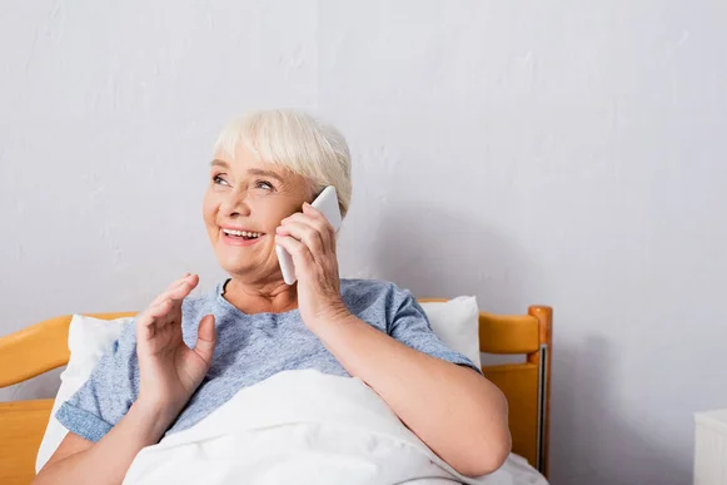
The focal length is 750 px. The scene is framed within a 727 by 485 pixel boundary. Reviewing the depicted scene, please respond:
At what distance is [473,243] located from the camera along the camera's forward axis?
5.82 ft

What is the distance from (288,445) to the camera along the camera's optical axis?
969mm

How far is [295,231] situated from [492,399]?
1.28 feet

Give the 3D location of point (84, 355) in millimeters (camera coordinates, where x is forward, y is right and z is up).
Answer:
(1344, -502, -203)

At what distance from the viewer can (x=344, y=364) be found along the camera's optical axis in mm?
1127

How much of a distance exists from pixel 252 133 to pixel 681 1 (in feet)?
3.70

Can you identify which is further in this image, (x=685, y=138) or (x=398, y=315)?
(x=685, y=138)

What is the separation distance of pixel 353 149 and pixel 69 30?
0.64 m

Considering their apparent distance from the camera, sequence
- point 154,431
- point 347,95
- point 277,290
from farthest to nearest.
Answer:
point 347,95 > point 277,290 > point 154,431

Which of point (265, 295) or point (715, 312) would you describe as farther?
point (715, 312)

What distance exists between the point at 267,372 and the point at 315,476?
0.84 feet

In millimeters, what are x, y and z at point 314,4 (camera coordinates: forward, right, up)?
(1676, -110, 535)

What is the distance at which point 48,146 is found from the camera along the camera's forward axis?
150 cm

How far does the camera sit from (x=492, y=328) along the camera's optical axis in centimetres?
161

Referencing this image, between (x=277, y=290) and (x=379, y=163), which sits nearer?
(x=277, y=290)

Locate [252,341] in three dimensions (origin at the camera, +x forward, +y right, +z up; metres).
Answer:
(1.23, -0.18, -0.16)

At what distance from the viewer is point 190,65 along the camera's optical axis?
1.58 meters

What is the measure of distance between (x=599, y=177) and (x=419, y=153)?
0.44m

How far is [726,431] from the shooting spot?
150 centimetres

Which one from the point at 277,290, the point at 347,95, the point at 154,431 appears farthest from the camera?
the point at 347,95

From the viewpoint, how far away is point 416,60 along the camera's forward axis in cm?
171

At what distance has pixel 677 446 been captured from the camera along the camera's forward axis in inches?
73.6

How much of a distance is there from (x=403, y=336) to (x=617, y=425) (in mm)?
869
